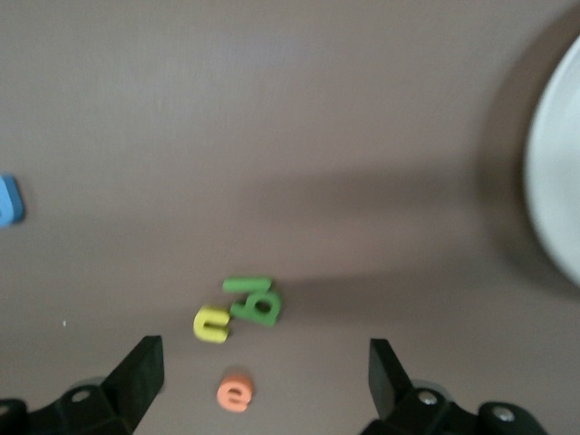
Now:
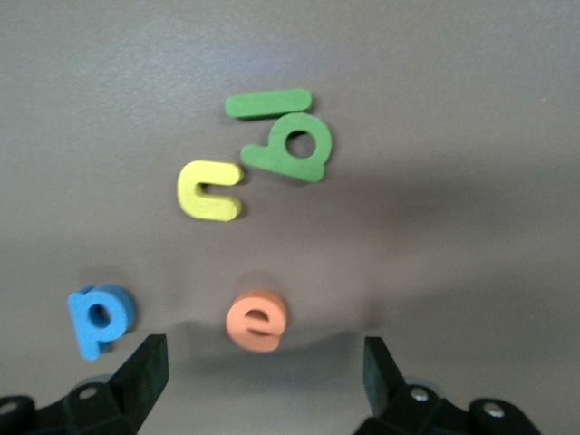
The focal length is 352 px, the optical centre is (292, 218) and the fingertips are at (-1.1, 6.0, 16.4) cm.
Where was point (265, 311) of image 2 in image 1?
[239, 389]
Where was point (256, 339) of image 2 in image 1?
[233, 404]
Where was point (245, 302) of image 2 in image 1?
[227, 384]
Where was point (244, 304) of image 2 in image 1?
[227, 386]
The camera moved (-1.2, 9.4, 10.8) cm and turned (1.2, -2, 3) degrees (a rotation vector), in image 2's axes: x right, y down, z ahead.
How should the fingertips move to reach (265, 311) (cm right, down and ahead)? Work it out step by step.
In image 1: (239, 389)
Lens distortion: small
With the camera's turn undone = (239, 389) rotated by (-1.2, 2, -3) degrees = (260, 400)
Disparity in y = 400 - 311 = 89 px
Pixels from centre = 400 - 218 = 182 px
Depth = (focal length · move down - pixels from centre · move ahead) / disparity = (352 · 9.4 - 182 · 10.8) / 89 = (3308.8 - 1965.6) / 89 = 1343.2 / 89 = 15.1 cm
Right of the camera = (x - centre x) · depth / focal length = (265 - 292) · 15.1 / 352 = -1.2 cm
Down from the camera = (y - centre y) · depth / focal length = (311 - 218) · 15.1 / 352 = 4.0 cm
From the fingertips = (right, down, depth) - fingertips = (-1.2, 4.0, 15.1) - (-1.1, 6.0, 16.4) = (-0.1, -2.0, -1.3) cm
Between the fingers? no
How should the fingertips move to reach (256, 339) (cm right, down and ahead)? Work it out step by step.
In image 1: (233, 404)
Lens distortion: small
With the camera's turn undone = (233, 404) rotated by (-1.2, 2, -3) degrees = (255, 415)
Disparity in y = 415 - 339 = 76 px
Pixels from centre = 415 - 218 = 197 px
Depth = (focal length · move down - pixels from centre · move ahead) / disparity = (352 · 9.4 - 197 · 10.8) / 76 = (3308.8 - 2127.6) / 76 = 1181.2 / 76 = 15.5 cm
Right of the camera = (x - centre x) · depth / focal length = (256 - 292) · 15.5 / 352 = -1.6 cm
Down from the camera = (y - centre y) · depth / focal length = (339 - 218) · 15.5 / 352 = 5.3 cm
From the fingertips = (right, down, depth) - fingertips = (-1.6, 5.3, 15.5) - (-1.1, 6.0, 16.4) = (-0.5, -0.7, -0.9) cm
Between the fingers? yes
